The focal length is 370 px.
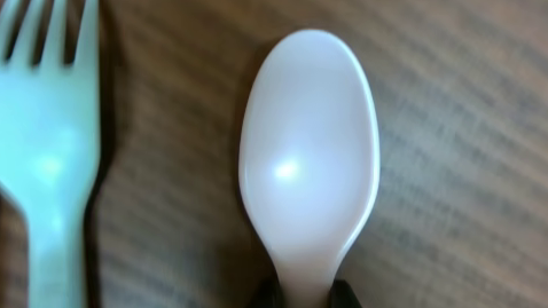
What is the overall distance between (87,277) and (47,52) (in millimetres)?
55

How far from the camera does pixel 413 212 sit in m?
0.095

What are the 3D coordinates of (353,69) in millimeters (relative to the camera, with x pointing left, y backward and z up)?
(-19, -88, 20)

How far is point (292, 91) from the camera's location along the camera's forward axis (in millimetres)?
83

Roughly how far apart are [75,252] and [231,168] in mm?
43

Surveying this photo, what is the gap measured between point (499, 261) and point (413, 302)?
0.026 m

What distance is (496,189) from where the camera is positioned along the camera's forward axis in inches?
3.70

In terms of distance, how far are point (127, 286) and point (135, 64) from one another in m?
0.056

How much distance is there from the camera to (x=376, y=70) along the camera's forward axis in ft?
0.302

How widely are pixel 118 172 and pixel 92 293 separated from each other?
3.2 cm

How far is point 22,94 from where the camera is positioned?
8.1 centimetres

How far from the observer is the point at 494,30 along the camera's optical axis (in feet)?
0.297

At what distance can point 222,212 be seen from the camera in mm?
96

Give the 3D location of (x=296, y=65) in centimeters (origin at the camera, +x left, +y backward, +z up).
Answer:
(-0.5, -8.6, 2.0)

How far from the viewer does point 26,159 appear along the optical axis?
8.2 cm

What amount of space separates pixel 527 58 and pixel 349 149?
55 mm

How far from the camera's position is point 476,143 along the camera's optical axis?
0.093 m

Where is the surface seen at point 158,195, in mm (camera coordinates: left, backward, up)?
(28, -96, -10)
